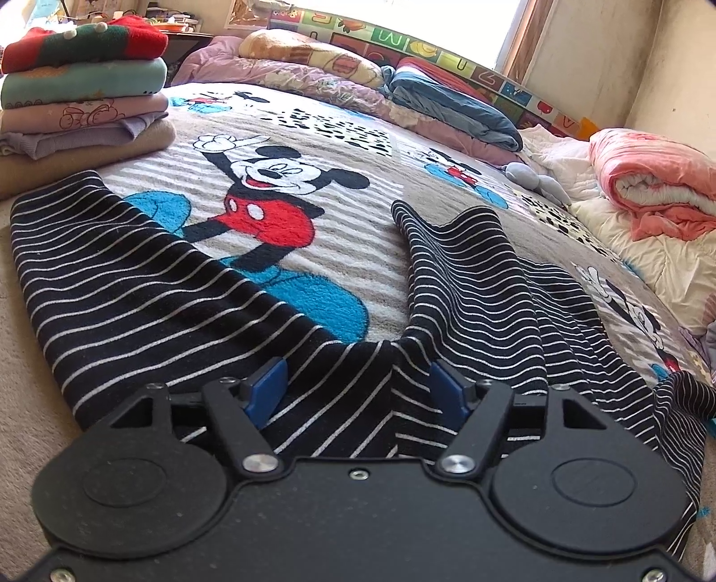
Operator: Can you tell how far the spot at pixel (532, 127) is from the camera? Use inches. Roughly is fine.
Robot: 56 inches.
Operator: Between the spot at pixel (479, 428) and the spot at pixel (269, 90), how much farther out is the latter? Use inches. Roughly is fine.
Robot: 35 inches.
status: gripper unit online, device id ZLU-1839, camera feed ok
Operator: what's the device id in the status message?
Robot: the device id is ZLU-1839.
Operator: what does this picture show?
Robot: a gripper in front of a striped black garment laid out on a bed with a cartoon mouse blanket.
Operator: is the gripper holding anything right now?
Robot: doesn't look like it, the jaws are open
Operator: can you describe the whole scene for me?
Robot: a black garment with thin white stripes is spread out on a bed covered with a mickey mouse blanket, with an open gripper with blue tips in front of it. a stack of folded fabric sits on the left, and there's rumpled bedding at the back and on the right. behind the bed there's a colorful strip with letters and pictures, below a bright window.
